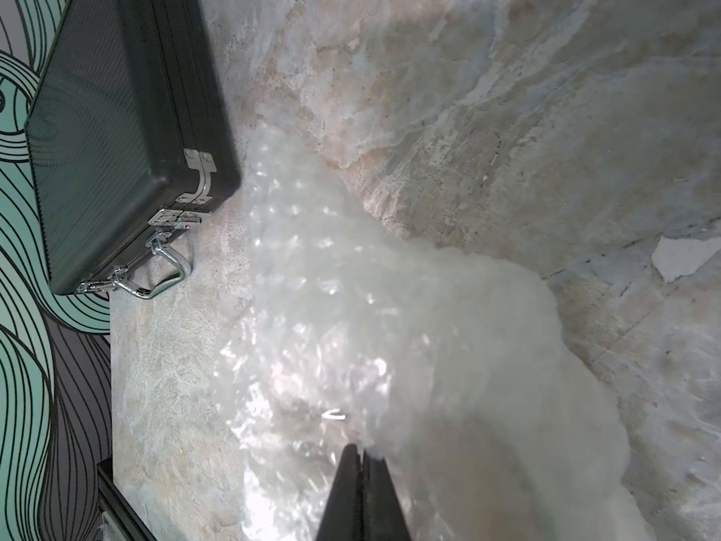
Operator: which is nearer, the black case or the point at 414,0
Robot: point at 414,0
